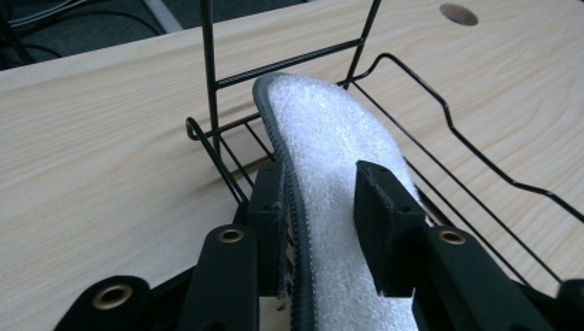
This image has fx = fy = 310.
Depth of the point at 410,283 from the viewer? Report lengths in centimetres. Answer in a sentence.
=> In this image, the depth of the point at 410,283 is roughly 7.7 cm.
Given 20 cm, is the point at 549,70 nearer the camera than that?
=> No.
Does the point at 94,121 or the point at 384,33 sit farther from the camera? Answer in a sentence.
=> Between the point at 94,121 and the point at 384,33, the more distant from the lens is the point at 384,33.
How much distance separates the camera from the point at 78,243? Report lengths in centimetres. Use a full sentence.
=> The camera's distance to the point at 78,243 comes out to 16.0 cm.
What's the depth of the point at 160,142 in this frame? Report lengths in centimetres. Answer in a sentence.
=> The point at 160,142 has a depth from the camera of 20.2 cm.
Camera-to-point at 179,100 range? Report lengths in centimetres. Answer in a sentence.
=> Relative to the camera, the point at 179,100 sits at a depth of 22.5 cm.
